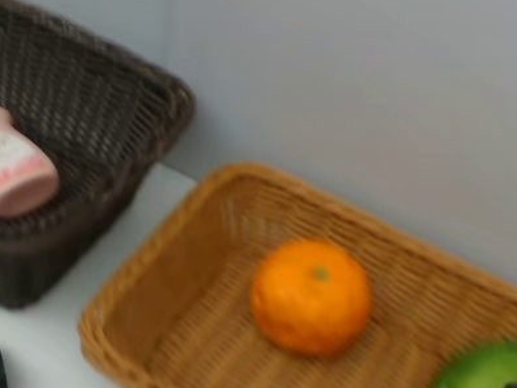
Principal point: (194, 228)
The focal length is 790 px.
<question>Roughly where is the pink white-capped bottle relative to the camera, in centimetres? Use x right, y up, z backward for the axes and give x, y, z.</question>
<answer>(-12.4, 3.9, -52.1)</answer>
